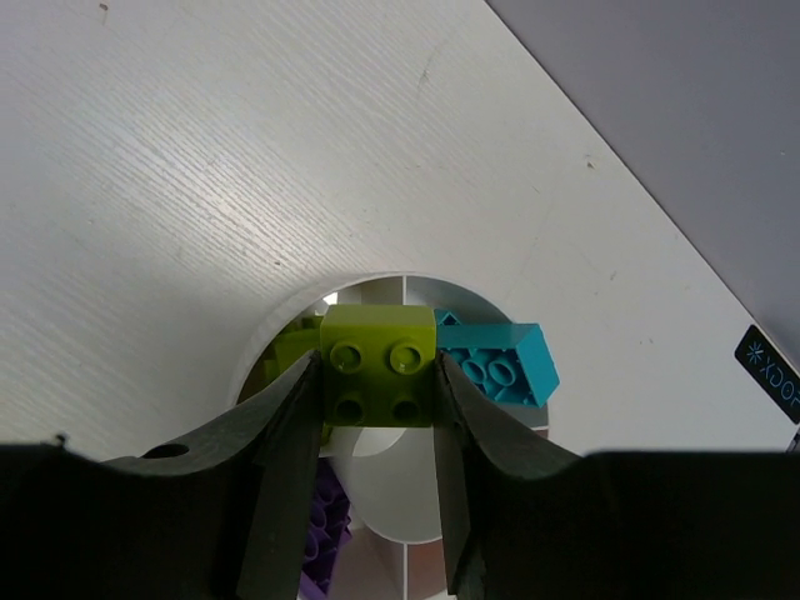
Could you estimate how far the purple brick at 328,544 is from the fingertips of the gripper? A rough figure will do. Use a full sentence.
The purple brick at 328,544 is located 10 centimetres from the end effector's fingertips.
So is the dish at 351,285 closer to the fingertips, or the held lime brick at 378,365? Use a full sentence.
Of the dish at 351,285 and the held lime brick at 378,365, the manipulator's fingertips sit nearer to the held lime brick.
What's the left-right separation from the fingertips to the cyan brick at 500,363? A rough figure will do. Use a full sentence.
The lateral move that lines the hand up with the cyan brick at 500,363 is 5 centimetres to the right.
